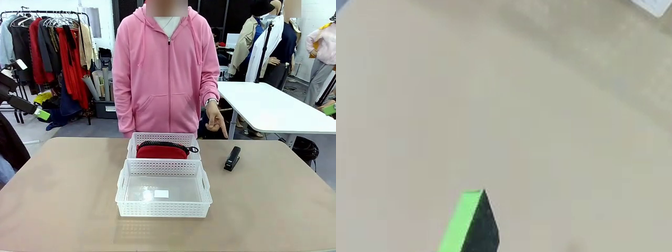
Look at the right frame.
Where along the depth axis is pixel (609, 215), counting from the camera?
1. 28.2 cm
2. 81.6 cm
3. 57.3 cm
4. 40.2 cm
4
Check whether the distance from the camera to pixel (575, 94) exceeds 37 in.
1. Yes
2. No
2
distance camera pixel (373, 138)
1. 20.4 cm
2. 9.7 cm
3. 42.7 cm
3
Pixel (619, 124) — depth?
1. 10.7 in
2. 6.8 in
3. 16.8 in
3
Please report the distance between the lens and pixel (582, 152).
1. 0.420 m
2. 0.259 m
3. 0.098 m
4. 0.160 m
1
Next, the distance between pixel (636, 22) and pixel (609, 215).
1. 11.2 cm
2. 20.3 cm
2
